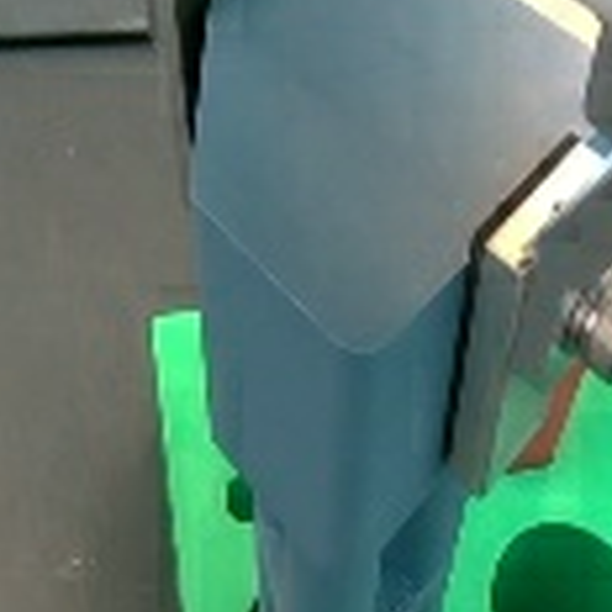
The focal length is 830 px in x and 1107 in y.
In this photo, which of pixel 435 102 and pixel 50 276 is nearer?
pixel 435 102

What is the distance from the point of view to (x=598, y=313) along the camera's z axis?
118 mm

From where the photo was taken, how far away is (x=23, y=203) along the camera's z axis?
412 mm

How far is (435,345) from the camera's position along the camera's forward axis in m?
0.119

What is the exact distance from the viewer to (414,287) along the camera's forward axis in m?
0.112

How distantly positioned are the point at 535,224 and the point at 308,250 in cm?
3.1

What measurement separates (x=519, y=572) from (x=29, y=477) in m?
0.190

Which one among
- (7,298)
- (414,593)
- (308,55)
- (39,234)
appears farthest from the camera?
(39,234)

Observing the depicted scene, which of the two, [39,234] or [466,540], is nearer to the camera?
[466,540]

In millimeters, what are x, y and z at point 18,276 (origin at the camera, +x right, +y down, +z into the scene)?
(-132, -9, 384)

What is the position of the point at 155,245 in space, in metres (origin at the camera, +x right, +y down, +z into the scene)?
(-0.072, -0.021, 0.403)

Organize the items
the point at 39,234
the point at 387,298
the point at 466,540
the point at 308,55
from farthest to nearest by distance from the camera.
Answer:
the point at 39,234, the point at 466,540, the point at 308,55, the point at 387,298

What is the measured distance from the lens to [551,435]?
0.895 ft

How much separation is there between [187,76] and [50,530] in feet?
0.658

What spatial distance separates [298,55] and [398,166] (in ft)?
0.076

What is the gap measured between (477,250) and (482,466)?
0.103 ft

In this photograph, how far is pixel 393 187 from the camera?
12.0 centimetres

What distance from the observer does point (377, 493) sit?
0.130 meters

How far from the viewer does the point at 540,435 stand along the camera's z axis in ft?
0.889

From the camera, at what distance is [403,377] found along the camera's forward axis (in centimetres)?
11.6

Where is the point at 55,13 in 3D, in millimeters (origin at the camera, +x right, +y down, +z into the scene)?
(-141, -122, 482)

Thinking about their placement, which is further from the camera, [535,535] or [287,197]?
[535,535]
